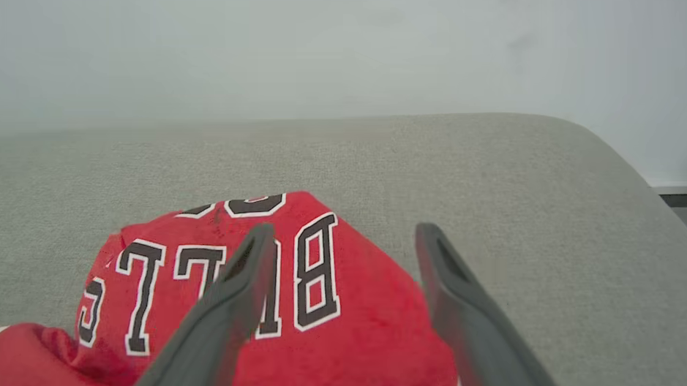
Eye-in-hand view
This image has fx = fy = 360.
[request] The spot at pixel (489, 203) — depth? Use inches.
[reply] 12.2
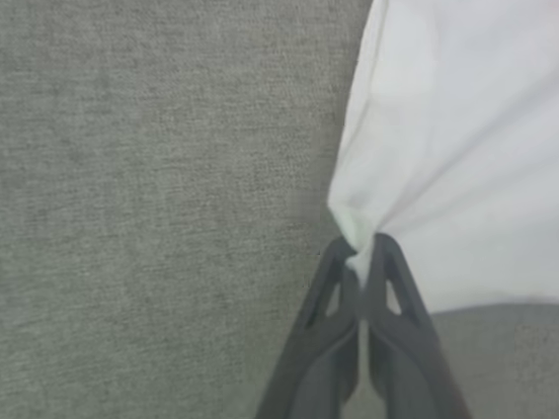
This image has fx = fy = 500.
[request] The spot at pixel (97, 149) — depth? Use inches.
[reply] 6.2
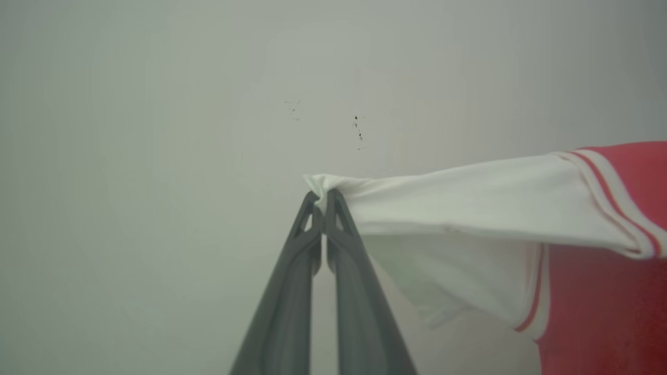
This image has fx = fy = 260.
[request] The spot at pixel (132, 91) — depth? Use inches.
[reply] 17.7
